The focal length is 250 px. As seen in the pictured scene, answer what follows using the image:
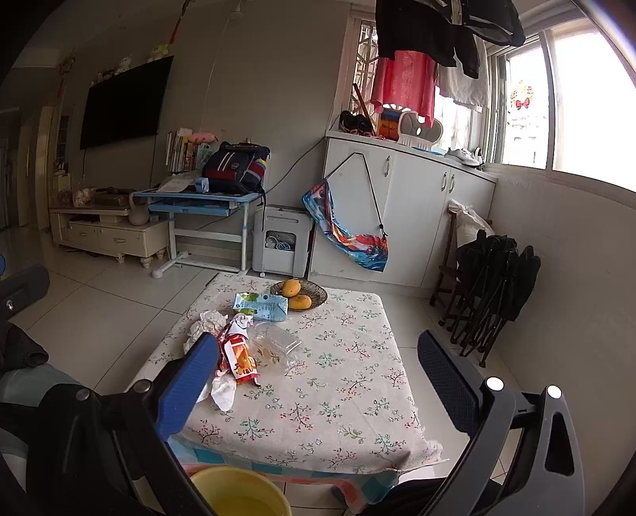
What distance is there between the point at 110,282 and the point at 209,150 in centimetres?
116.0

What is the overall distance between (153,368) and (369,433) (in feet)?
1.26

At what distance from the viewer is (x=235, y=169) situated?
1194 millimetres

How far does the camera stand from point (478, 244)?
1.11m

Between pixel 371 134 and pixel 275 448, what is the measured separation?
1778 millimetres

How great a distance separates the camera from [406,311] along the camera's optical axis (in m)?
1.49

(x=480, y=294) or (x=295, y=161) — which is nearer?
(x=480, y=294)

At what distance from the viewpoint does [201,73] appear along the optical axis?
130.2cm

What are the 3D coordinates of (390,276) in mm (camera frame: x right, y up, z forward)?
(497, -125, 1624)

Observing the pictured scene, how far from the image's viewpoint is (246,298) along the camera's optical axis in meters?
0.55

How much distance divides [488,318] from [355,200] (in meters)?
1.05

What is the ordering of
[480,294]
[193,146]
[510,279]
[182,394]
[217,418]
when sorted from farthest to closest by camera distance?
[193,146], [480,294], [510,279], [217,418], [182,394]

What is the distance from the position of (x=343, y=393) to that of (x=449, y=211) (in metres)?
1.46

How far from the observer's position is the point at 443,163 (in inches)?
52.64

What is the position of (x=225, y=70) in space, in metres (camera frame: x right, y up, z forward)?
(-0.679, 1.389, 1.310)

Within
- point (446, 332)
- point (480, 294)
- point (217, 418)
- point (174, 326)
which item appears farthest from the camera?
point (446, 332)

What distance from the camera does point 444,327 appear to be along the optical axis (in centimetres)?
134.9

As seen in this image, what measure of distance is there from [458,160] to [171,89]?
2190 mm

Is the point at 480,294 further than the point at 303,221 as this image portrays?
No

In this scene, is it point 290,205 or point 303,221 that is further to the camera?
point 290,205

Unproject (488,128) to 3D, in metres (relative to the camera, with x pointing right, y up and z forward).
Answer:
(1.389, 1.076, 1.430)

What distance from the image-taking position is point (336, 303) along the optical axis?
66.4cm

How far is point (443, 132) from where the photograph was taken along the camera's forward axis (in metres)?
1.56
